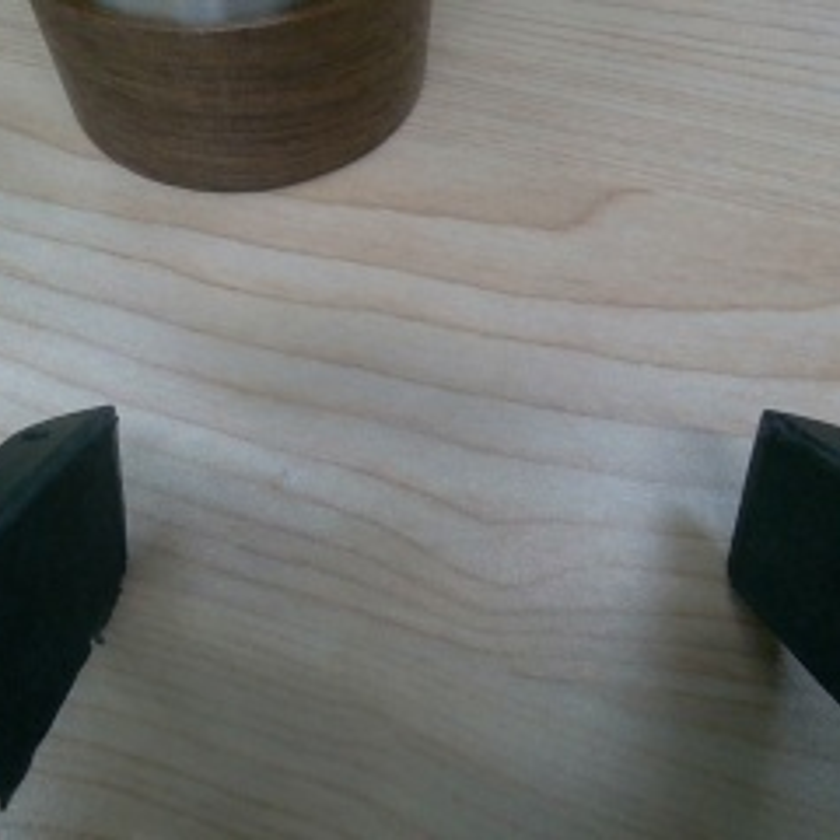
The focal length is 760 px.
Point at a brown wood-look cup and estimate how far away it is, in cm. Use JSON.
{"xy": [225, 106], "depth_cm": 11.7}
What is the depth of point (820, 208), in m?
0.130
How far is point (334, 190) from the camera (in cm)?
13.3
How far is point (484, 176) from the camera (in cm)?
13.4
